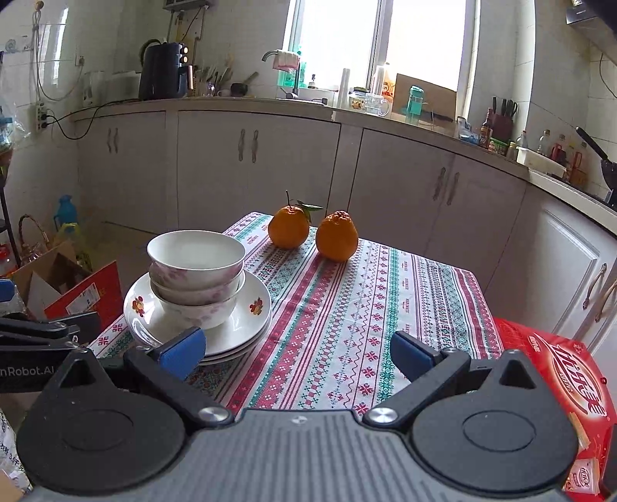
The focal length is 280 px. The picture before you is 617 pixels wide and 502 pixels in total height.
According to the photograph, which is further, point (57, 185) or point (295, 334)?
point (57, 185)

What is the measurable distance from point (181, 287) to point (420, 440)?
254mm

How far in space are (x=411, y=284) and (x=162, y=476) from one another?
0.534m

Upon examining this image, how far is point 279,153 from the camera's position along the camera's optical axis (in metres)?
1.116

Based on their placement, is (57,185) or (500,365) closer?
(500,365)

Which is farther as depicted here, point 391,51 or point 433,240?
point 391,51

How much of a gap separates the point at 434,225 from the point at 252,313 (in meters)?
1.004

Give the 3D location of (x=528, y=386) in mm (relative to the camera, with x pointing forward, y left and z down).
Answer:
(59, -68, 36)

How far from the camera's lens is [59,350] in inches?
3.38

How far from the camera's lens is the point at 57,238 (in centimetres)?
91.2

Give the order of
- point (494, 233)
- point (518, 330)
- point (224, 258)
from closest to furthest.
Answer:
point (224, 258) → point (518, 330) → point (494, 233)

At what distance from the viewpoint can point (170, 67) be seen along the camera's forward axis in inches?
40.92

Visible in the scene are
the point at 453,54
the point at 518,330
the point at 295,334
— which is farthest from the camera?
the point at 453,54

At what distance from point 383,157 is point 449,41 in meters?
1.035

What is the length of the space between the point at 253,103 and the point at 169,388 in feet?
3.857

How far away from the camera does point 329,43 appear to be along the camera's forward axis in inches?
51.25

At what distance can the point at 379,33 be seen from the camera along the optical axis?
3.926ft

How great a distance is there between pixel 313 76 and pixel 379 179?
83.9cm

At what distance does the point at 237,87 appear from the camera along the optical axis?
138.8 cm

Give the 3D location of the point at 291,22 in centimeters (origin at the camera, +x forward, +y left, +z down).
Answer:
(122.3, 3.9, -139.8)

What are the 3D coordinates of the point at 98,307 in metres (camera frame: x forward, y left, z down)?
(0.745, 0.633, 0.135)

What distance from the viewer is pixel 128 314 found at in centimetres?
28.2

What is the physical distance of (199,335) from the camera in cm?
12.8
